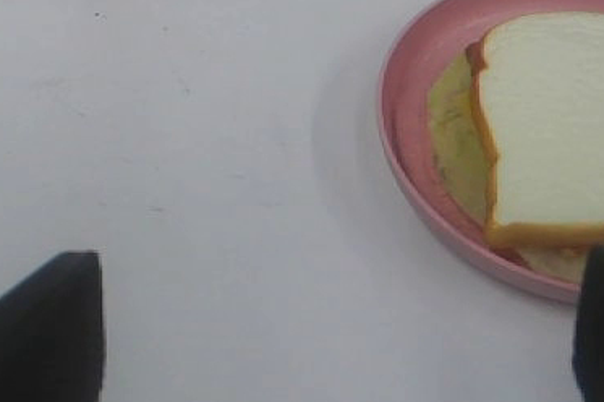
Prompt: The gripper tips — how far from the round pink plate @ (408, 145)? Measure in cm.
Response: 30.9 centimeters.

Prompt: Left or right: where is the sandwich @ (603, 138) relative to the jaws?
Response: Right.

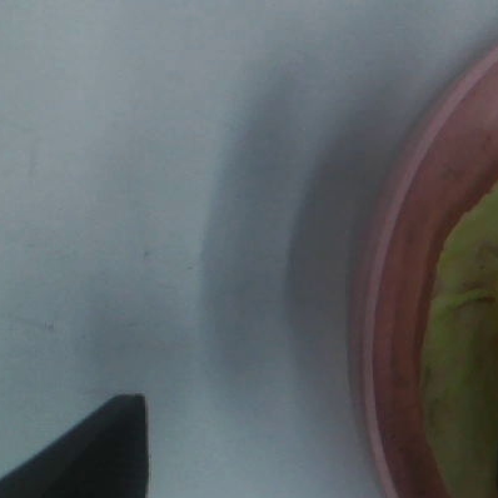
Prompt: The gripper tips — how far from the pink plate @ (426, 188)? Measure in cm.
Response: 9.0 centimeters.

